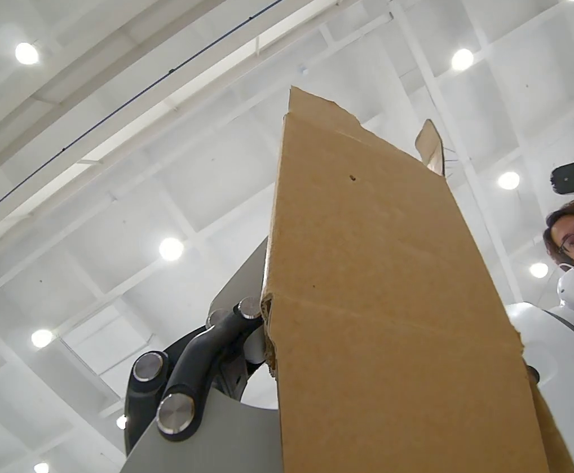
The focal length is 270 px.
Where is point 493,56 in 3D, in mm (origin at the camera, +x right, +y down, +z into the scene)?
(2523, -2207, 3005)

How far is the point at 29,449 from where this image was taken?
166.61 inches

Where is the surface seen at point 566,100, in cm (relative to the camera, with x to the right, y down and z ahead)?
(361.0, -175.6, 307.8)

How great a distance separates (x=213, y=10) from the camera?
283.9 cm

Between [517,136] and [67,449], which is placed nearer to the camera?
[517,136]

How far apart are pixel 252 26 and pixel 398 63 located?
5.897 feet

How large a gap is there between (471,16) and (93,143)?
4.79 m

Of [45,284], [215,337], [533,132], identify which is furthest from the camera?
[45,284]

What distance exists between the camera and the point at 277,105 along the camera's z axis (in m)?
3.48

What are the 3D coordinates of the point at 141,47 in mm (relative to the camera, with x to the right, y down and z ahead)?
(-1642, -2115, 2882)

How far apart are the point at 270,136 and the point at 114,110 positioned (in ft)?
6.20

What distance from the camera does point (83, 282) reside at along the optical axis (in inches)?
160.43

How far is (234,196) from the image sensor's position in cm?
382.2

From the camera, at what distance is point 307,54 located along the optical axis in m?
3.27

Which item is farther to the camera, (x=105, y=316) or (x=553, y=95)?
(x=105, y=316)

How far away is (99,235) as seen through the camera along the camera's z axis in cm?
394.9

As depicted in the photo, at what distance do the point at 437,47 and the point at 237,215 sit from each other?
336.3 centimetres

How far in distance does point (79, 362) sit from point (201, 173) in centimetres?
381.0

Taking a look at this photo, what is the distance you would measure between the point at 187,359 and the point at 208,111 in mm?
3954

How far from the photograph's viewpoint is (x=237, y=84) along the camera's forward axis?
339.1 cm

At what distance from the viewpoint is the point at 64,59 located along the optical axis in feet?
8.97

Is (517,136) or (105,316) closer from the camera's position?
(517,136)

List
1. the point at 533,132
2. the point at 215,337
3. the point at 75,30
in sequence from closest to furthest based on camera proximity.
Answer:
the point at 215,337, the point at 75,30, the point at 533,132
